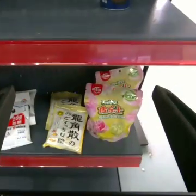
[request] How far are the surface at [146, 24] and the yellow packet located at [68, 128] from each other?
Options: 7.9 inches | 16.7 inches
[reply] 16.7 inches
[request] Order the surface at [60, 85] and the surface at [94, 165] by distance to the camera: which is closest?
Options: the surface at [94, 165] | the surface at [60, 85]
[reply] the surface at [94, 165]
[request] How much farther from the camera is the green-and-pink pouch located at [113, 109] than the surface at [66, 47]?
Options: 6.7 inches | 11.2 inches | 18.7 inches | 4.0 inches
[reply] 11.2 inches
